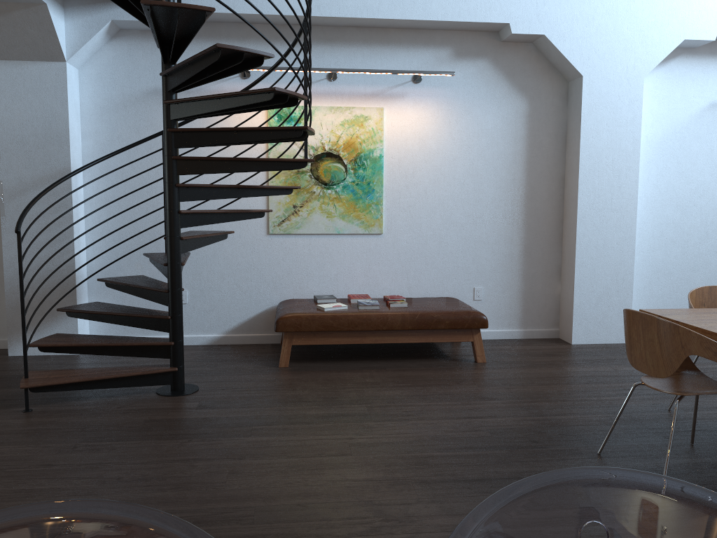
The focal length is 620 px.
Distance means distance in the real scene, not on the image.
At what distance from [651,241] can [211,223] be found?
443cm

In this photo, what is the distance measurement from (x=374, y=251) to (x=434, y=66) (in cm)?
185

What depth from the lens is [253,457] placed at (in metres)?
3.32

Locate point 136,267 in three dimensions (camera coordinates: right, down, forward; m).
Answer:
(-2.08, -0.01, 5.82)

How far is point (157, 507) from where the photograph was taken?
9.10 ft

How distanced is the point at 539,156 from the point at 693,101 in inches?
66.2

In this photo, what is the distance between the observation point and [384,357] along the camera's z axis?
5.49m

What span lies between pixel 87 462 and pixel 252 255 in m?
2.93

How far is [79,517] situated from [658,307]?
21.9ft

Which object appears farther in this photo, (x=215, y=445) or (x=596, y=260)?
(x=596, y=260)

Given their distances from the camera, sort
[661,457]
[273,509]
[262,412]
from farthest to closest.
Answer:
[262,412] → [661,457] → [273,509]

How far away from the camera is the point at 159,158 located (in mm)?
5736

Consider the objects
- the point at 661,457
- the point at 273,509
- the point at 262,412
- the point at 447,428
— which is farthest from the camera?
the point at 262,412

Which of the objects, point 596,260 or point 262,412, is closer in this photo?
point 262,412

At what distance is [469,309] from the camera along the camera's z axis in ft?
17.7

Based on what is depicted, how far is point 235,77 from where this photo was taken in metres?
5.73

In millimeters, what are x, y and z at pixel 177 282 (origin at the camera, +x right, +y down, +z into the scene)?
(-1279, 96, 4386)

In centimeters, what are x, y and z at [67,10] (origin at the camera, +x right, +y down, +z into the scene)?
(-246, -219, 525)

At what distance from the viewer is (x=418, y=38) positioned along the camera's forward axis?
19.3 feet

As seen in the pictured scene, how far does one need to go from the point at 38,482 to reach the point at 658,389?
10.1ft

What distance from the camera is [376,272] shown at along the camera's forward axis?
606 centimetres

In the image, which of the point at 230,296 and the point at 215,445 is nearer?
the point at 215,445

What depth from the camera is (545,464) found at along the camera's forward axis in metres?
3.26
